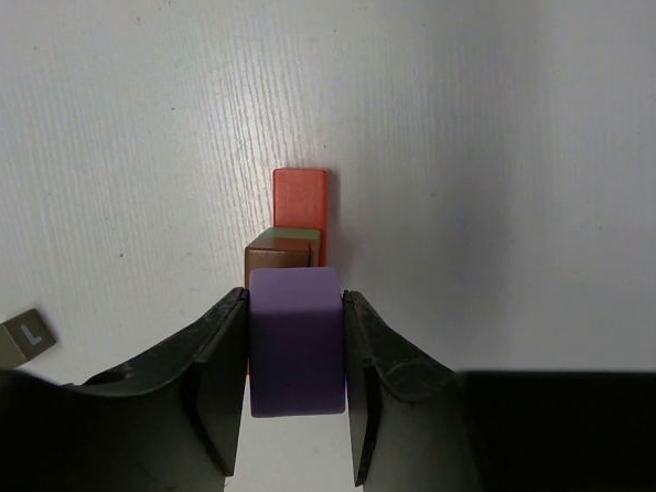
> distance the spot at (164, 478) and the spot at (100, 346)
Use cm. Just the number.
26.4
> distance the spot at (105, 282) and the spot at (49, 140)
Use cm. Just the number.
9.7
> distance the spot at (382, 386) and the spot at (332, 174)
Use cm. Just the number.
20.4
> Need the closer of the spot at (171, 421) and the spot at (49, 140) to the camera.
spot at (171, 421)
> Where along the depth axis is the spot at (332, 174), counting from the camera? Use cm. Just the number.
26.4
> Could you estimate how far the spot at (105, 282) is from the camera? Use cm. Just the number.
28.4
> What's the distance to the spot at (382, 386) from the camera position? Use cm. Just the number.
7.1
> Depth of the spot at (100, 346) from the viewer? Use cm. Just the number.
29.3
